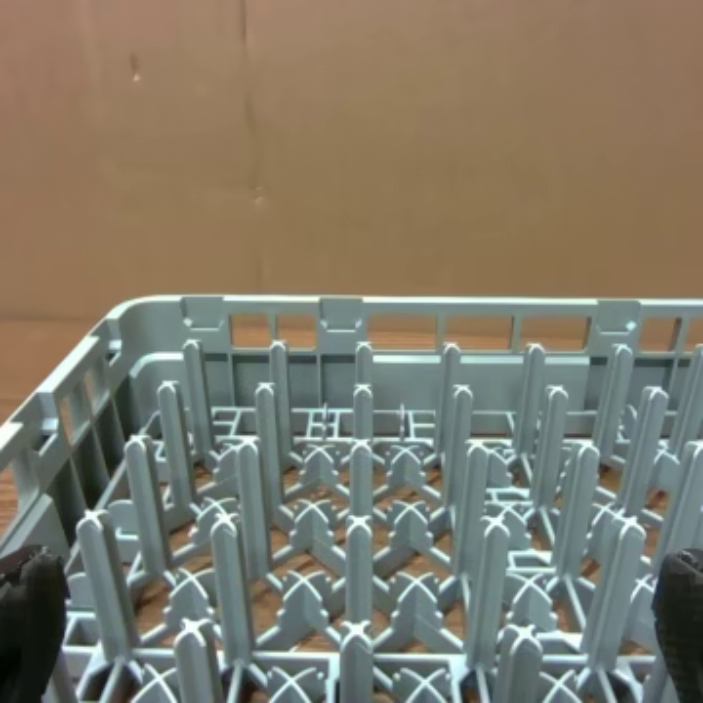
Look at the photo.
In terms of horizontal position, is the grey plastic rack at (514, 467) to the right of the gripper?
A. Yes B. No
A
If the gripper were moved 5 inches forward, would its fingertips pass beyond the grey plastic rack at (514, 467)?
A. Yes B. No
B
